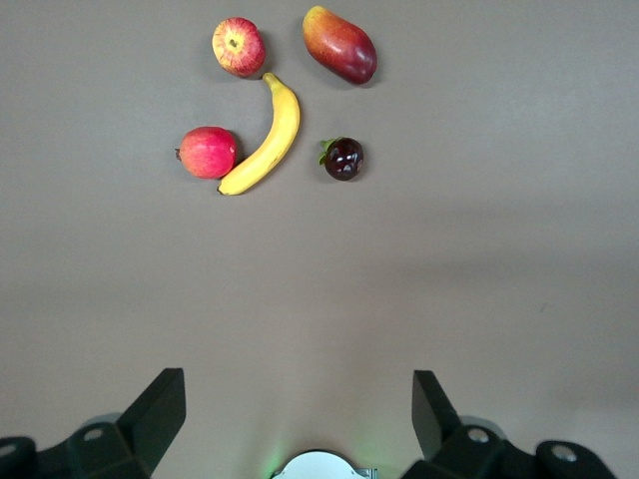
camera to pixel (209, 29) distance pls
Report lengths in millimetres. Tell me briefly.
Roughly 565 mm.

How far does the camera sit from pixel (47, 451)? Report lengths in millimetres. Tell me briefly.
About 106 mm.

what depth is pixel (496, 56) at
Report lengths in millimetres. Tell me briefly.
Approximately 554 mm.

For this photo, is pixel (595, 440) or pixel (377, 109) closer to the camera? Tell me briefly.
Closer: pixel (377, 109)

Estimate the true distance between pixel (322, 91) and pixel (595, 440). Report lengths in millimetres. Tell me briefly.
They're about 757 mm apart.

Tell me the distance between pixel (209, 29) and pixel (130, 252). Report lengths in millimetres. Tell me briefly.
The distance is about 373 mm.

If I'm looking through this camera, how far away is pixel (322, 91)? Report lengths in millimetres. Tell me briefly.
Roughly 577 mm from the viewpoint.

